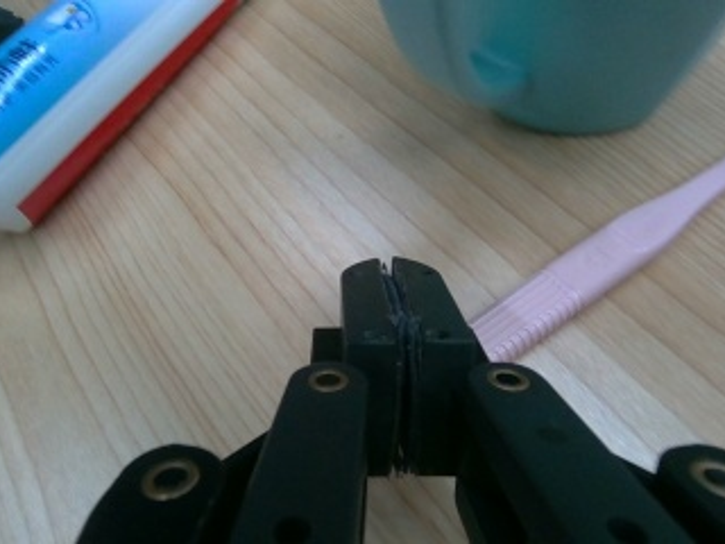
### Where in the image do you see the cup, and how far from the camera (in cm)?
(565, 57), 11 centimetres

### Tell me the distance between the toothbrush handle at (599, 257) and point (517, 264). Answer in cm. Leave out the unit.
2

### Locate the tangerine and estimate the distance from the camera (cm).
Can't see any tangerine.

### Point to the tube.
(35, 103)

